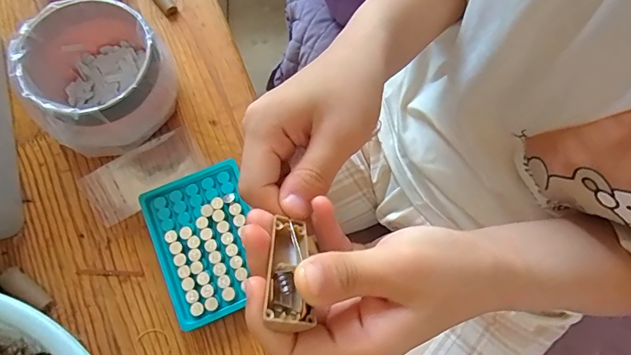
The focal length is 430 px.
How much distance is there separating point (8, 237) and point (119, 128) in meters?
0.151

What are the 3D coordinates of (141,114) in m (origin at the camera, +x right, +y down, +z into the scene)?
(-0.158, -0.057, 0.388)

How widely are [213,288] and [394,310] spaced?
236 mm

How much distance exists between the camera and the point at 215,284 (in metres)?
0.376

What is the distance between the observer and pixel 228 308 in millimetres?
372

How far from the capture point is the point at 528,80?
26.5cm

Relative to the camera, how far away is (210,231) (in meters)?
0.388

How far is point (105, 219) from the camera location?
40.9 cm

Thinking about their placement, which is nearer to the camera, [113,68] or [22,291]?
[22,291]

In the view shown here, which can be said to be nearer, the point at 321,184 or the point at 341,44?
the point at 321,184

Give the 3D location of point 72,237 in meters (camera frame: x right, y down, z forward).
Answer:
(-0.230, 0.057, 0.403)

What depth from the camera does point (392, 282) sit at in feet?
0.573

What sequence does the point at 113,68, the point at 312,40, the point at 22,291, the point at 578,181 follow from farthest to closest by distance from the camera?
1. the point at 312,40
2. the point at 113,68
3. the point at 22,291
4. the point at 578,181

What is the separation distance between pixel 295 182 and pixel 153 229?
241mm

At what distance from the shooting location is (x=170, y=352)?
0.376 m

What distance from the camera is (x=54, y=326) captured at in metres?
0.282

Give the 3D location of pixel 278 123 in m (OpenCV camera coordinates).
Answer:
(-0.017, -0.026, 0.204)

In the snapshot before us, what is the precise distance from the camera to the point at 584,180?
26.2 cm

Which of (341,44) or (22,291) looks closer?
(341,44)

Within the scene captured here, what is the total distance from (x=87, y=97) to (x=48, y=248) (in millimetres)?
152

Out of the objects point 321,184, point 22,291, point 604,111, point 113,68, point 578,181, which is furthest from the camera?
point 113,68

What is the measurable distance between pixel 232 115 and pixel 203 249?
0.472 ft

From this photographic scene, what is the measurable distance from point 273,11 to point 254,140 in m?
1.010
